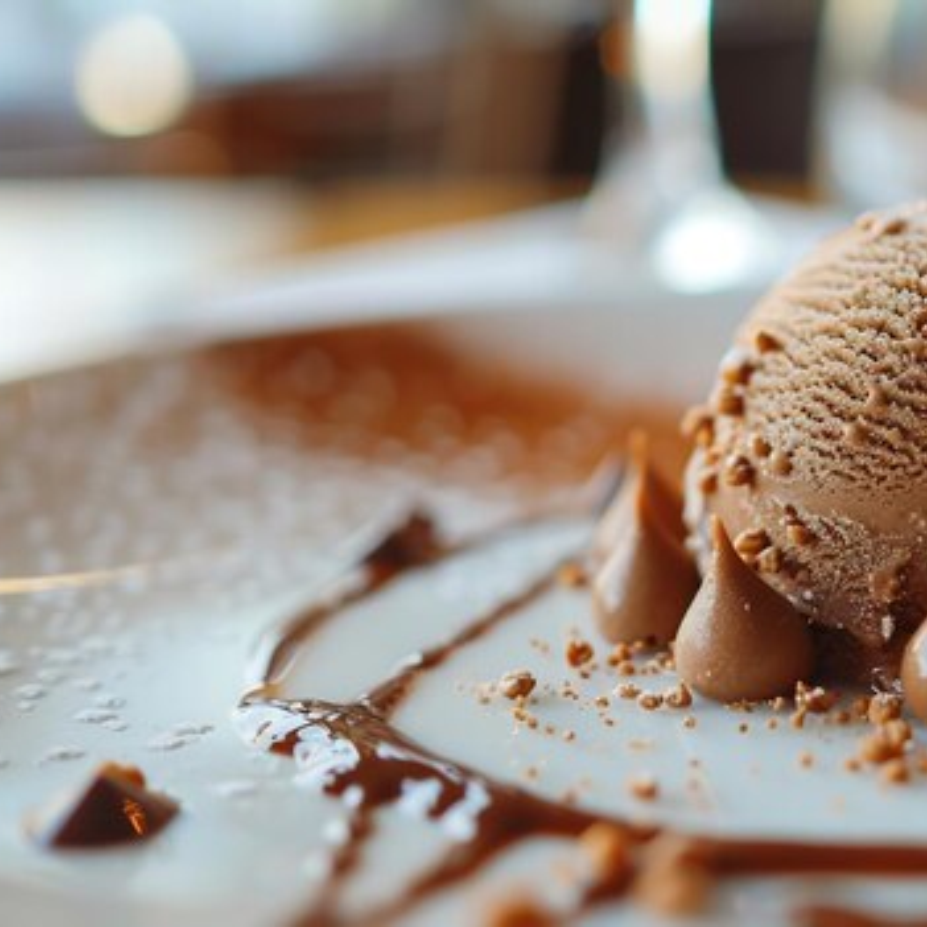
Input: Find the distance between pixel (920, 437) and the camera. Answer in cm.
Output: Looks like 26.4 cm.
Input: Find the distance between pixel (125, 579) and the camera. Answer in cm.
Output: Looks like 30.4 cm.
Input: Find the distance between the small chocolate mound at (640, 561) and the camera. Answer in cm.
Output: Looks like 27.4 cm.
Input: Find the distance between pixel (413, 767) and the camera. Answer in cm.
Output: Looks like 24.3 cm.
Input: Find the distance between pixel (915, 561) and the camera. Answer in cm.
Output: Looks like 26.3 cm.
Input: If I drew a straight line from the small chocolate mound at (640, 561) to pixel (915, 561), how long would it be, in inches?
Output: roughly 1.2 in
